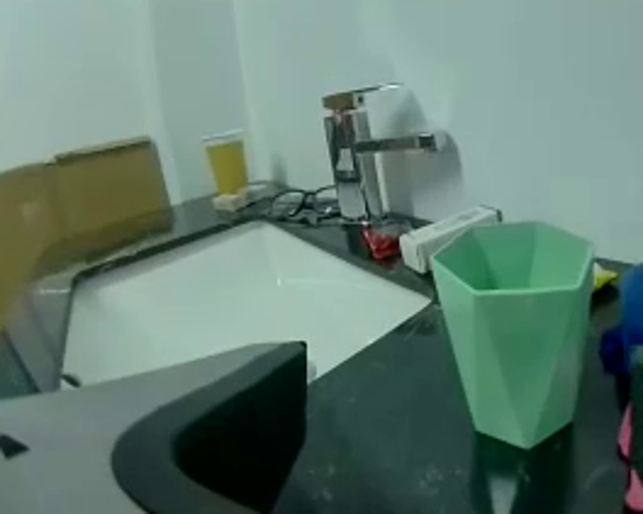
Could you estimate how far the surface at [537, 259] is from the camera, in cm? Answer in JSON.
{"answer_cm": 16.2}
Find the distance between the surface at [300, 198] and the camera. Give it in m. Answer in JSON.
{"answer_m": 0.596}
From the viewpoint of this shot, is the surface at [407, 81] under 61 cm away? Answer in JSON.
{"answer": true}
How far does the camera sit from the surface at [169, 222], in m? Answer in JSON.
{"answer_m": 0.718}
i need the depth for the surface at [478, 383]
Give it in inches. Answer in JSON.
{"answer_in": 6.1}
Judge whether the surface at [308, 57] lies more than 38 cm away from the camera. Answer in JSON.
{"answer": true}
